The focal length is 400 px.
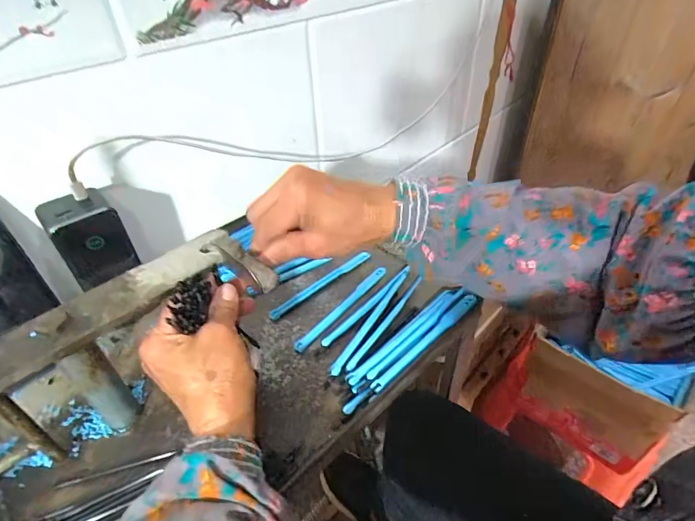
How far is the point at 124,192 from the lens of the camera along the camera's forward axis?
40.5 centimetres

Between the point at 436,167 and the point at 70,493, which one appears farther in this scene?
the point at 436,167

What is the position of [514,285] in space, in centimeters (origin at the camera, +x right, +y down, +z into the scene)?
(13.2, 2.0, 31.5)

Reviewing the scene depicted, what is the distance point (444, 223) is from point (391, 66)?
0.60 m

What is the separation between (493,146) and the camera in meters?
1.06

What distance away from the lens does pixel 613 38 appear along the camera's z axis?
0.84 metres

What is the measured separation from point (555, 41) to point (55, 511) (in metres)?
1.11

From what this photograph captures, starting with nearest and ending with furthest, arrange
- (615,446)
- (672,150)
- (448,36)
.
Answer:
1. (615,446)
2. (448,36)
3. (672,150)

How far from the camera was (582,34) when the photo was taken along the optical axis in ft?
2.79

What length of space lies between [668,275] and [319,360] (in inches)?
10.72

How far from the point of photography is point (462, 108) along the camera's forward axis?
40.59 inches

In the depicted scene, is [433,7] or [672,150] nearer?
[433,7]

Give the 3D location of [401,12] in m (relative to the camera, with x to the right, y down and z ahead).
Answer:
(0.084, -0.385, 0.617)

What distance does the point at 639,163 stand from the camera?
0.92 meters

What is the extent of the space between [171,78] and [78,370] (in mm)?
292

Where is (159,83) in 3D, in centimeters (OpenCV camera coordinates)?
(-18.8, -17.7, 39.7)

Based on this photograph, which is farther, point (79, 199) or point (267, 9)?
point (267, 9)

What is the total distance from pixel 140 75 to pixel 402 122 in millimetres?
696

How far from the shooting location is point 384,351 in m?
0.37

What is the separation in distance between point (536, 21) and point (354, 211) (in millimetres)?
980

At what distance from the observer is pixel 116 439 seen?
0.32 meters

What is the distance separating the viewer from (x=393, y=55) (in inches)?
29.34

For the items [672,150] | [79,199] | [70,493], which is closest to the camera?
[70,493]
